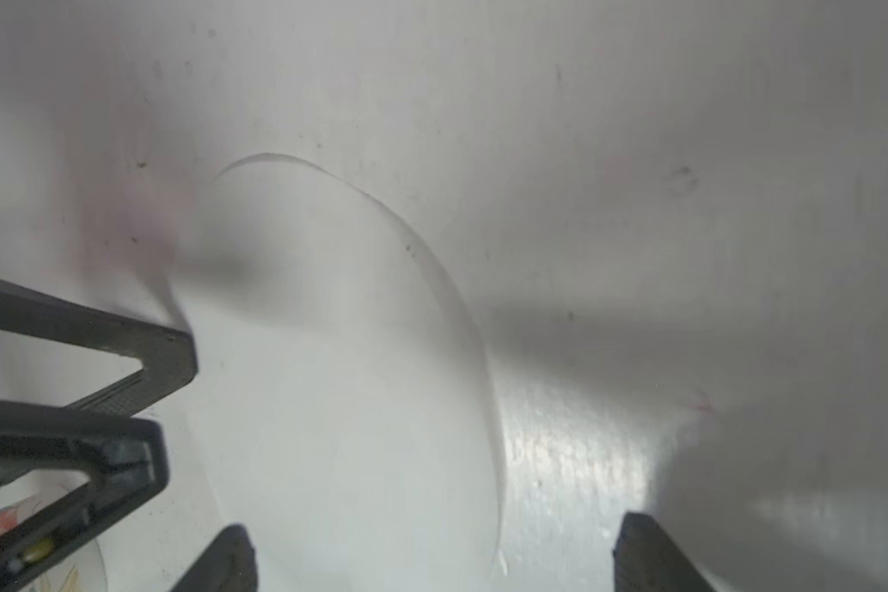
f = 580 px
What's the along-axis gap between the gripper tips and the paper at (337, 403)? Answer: 1.7 in
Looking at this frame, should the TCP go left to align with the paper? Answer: Yes
